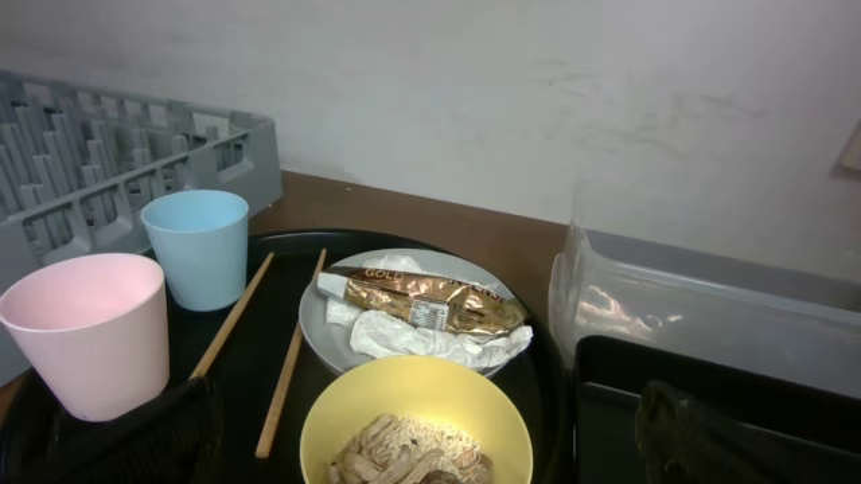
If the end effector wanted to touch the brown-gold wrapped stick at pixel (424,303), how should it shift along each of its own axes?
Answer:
0.3 cm left, then 12.3 cm down, then 23.1 cm forward
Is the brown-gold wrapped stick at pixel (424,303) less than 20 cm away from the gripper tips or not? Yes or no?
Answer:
no
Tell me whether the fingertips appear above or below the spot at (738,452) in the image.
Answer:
above
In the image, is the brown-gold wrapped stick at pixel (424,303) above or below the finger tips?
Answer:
above
